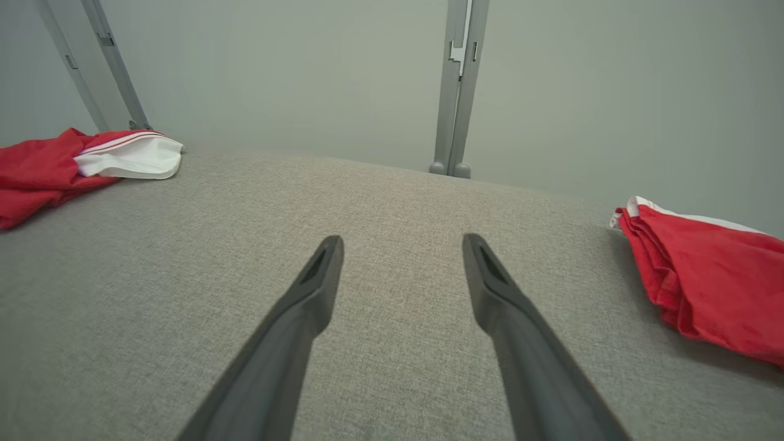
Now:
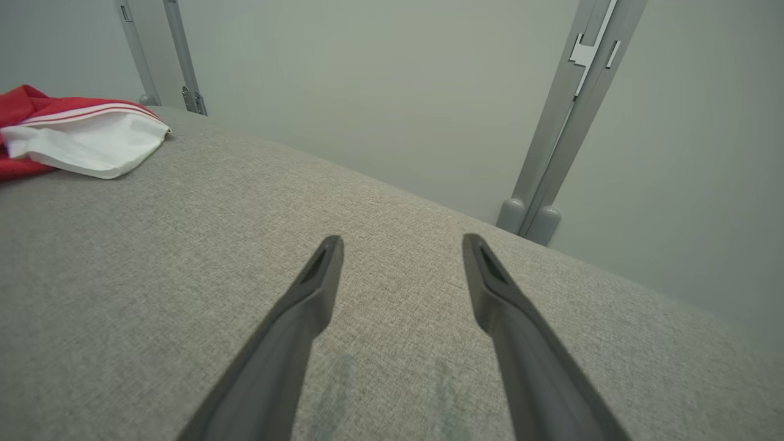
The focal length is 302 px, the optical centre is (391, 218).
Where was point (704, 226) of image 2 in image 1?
[556, 153]
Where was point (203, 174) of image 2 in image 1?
[227, 167]
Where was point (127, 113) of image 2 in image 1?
[153, 137]
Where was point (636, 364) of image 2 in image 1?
[486, 203]
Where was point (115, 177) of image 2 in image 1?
[168, 178]
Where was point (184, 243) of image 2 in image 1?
[244, 198]
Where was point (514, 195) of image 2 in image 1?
[435, 159]
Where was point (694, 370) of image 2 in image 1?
[514, 202]
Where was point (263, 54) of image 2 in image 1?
[212, 82]
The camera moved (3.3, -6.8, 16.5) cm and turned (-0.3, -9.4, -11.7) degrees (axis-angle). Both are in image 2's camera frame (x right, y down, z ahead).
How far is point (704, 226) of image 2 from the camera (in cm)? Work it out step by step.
Match in image 1: (556, 153)
Lens distortion: too large to triangulate
Depth by eye ~ 40.2 cm
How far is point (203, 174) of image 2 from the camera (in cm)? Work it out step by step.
Match in image 1: (227, 167)
Lens distortion: small
With the camera's turn undone = (227, 167) rotated by (0.3, 9.4, 11.7) degrees = (299, 144)
Shift in x = 299 - 203 = 96 px
Pixels from centre = 299 - 391 = -92 px
Depth = (focal length * move right - pixels from centre * move ahead) / shift = (302 * 3.3 - (-92) * 16.5) / 96 = (996.6 - (-1518)) / 96 = 2514.6 / 96 = 26.2 cm
